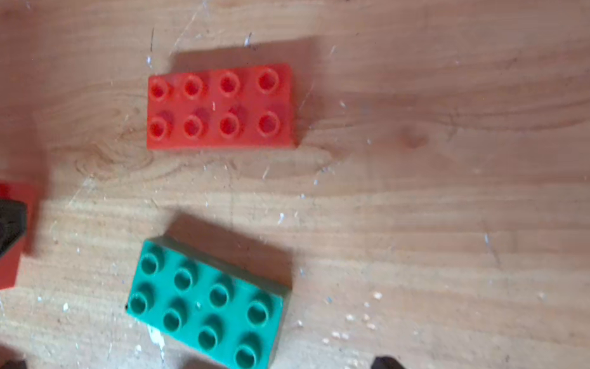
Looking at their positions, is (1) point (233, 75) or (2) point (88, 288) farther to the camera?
(2) point (88, 288)

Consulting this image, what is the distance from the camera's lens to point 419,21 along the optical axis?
18.2 cm

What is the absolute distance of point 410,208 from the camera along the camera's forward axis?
18.2cm

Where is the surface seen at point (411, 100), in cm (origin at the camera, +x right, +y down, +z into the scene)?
(4.4, -3.2, 18.2)

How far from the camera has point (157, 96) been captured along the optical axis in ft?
0.586

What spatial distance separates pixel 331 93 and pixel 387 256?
2.57 inches

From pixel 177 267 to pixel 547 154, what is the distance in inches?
5.65

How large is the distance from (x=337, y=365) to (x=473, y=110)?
0.350ft

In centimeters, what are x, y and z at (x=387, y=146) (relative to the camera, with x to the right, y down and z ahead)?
(3.5, -1.5, 18.3)

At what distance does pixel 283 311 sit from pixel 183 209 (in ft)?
0.204

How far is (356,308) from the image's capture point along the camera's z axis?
7.26 inches

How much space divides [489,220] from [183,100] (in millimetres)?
125

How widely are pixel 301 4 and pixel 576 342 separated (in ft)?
0.503

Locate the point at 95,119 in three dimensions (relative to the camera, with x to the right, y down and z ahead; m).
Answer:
(-0.105, -0.032, 0.206)

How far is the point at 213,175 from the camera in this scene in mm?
195

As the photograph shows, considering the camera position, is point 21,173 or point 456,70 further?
point 21,173

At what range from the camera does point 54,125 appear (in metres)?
0.210

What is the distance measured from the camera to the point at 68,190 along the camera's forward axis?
20.8 centimetres

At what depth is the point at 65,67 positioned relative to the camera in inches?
8.28

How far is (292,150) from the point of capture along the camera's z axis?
0.190 m

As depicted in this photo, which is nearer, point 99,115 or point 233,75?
point 233,75
